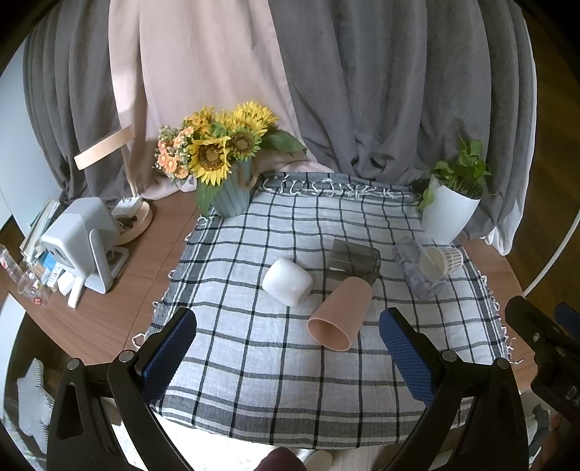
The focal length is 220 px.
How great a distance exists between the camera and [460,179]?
1.301ft

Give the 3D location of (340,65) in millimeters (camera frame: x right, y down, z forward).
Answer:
(116, -396, 358)

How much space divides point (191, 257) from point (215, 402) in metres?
0.31

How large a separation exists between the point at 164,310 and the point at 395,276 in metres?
0.46

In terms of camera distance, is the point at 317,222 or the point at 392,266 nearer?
the point at 392,266

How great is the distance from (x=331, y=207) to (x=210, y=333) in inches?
16.74

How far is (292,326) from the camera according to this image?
13.76 inches

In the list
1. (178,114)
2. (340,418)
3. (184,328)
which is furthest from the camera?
(178,114)

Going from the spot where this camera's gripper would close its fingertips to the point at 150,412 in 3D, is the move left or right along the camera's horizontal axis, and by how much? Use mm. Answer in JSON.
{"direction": "left", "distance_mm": 39}

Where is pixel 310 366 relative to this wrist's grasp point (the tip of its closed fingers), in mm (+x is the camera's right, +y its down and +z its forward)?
(36, 147, 169)

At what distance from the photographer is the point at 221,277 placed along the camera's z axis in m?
0.42

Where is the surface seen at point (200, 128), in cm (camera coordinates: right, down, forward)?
(-16.4, -22.1, 35.5)

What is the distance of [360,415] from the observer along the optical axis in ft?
0.78

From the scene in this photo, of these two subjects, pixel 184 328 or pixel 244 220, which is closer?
pixel 184 328

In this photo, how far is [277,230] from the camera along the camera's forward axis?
514mm

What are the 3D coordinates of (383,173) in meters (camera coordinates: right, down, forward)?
(0.269, -0.204, 0.558)

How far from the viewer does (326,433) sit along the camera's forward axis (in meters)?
0.22

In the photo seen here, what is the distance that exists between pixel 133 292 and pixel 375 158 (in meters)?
0.69

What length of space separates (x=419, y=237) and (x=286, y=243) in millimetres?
338

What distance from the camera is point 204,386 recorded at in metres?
0.27

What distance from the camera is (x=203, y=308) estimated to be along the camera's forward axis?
371 millimetres

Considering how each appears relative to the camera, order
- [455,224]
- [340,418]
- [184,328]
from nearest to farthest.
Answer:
[184,328] < [340,418] < [455,224]

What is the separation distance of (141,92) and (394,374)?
0.89m

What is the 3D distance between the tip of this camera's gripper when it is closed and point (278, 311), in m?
0.25

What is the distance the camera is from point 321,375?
11.34 inches

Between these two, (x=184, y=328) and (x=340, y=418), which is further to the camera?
(x=340, y=418)

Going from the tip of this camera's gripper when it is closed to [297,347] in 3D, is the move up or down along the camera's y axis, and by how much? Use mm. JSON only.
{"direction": "down", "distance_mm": 124}
